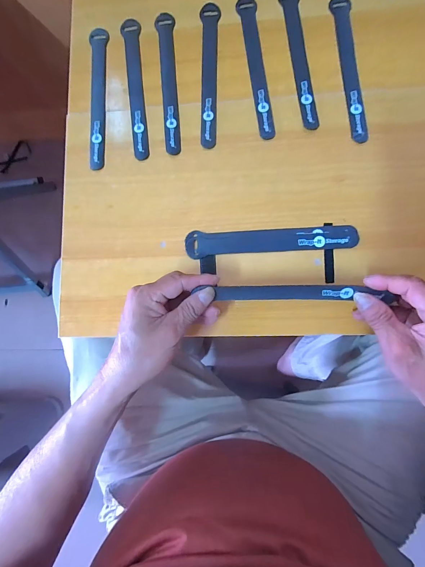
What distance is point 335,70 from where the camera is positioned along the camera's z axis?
0.35 meters

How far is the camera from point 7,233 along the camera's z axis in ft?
2.67

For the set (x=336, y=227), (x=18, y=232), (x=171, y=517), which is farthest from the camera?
(x=18, y=232)

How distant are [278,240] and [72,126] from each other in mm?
310

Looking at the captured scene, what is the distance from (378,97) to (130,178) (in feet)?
1.06

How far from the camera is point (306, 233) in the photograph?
33.1cm

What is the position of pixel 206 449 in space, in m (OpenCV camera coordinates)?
(-0.008, 0.218, 0.366)

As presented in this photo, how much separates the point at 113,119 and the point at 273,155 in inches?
8.48

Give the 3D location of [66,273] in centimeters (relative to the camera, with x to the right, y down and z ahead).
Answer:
(-18.7, -1.3, 35.5)

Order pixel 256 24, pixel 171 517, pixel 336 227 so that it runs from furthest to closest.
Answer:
pixel 256 24 > pixel 336 227 > pixel 171 517

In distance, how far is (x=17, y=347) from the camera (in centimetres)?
101.2

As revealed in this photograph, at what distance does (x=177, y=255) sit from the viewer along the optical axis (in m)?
0.34

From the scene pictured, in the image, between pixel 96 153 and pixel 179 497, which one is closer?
pixel 179 497

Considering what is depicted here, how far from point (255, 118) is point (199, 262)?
0.20 metres

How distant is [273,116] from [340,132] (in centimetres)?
8.4

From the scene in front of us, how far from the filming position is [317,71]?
0.35 metres

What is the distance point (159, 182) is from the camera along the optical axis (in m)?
0.36

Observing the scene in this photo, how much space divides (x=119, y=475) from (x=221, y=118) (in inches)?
19.37

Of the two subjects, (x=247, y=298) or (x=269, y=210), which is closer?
(x=247, y=298)

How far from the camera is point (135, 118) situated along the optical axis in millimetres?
364

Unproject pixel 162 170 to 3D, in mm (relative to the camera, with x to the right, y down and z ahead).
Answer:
(-64, -146, 359)

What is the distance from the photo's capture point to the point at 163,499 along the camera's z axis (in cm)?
29.7

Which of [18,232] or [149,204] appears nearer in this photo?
[149,204]
